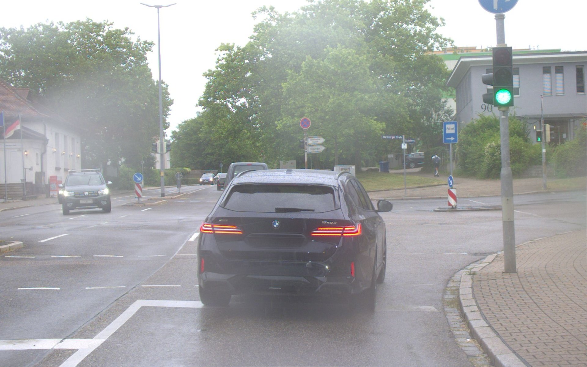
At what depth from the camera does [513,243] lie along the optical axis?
68.8ft

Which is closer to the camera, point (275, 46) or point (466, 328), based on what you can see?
point (466, 328)

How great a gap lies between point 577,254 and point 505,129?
52.5 metres

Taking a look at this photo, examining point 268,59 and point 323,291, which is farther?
point 268,59

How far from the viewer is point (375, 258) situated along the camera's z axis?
10006mm

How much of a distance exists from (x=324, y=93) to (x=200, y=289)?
5198 centimetres

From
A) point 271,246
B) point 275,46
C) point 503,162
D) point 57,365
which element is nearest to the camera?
point 57,365

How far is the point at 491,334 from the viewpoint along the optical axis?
940 centimetres

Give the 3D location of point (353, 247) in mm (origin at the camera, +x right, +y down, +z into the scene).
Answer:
(597, 648, 10059)

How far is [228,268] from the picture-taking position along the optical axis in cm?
1017

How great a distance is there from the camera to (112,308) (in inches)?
401

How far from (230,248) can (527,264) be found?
7.10 m

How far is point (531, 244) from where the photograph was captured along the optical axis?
19.9 m

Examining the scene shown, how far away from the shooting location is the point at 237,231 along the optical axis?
33.4 ft

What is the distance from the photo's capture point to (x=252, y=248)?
9889mm

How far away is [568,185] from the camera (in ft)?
164

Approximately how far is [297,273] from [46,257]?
28.1ft

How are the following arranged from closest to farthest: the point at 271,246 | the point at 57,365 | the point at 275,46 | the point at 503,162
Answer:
the point at 57,365
the point at 271,246
the point at 503,162
the point at 275,46

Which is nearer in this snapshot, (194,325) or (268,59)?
(194,325)

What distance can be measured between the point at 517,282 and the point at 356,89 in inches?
1982

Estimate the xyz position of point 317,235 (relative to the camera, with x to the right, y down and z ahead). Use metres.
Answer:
(0.24, 0.53, 9.96)

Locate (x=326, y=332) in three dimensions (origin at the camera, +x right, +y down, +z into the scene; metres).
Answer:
(0.34, 1.43, 9.89)

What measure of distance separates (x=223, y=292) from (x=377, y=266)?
59.7 inches
